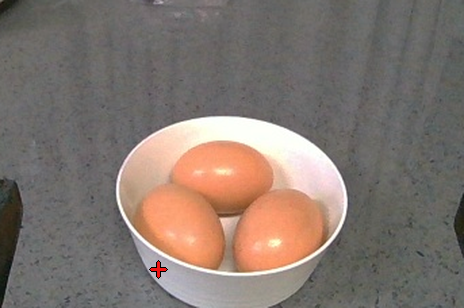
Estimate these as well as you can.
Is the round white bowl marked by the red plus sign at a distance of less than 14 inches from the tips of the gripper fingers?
yes
